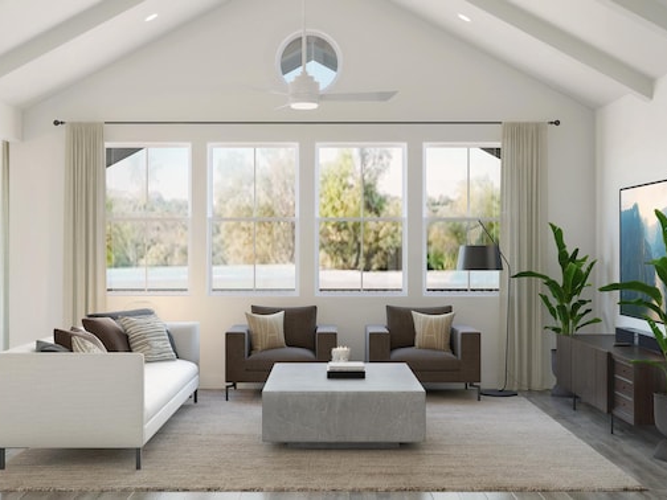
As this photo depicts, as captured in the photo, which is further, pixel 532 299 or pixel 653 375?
pixel 532 299

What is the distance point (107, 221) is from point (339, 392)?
13.7ft

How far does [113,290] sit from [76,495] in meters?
4.36

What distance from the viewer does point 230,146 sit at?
29.7 ft

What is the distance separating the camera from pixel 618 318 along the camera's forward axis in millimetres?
8188

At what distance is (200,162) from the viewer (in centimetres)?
892

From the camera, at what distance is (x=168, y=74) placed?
8.84 meters

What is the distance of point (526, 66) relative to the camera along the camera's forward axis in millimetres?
8619

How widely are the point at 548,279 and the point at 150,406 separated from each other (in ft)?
14.2

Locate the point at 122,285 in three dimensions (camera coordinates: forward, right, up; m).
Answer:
(9.04, -2.37, -0.39)

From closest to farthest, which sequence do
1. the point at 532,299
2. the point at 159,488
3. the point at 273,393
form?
the point at 159,488, the point at 273,393, the point at 532,299

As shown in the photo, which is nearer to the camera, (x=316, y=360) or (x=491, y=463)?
(x=491, y=463)

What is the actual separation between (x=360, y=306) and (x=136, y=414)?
12.7 ft

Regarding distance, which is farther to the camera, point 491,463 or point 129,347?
point 129,347

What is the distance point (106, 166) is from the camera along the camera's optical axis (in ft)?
29.4

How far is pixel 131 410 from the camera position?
5.43 metres

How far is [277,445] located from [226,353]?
199 centimetres

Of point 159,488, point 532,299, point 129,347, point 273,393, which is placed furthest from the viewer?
point 532,299

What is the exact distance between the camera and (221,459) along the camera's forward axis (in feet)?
18.8

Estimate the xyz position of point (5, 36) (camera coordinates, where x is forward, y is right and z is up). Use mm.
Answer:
(7035, -2866, 1870)

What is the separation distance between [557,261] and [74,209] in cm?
533

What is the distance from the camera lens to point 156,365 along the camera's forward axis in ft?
23.6

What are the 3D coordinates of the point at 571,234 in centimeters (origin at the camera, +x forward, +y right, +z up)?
(893, 262, 17)
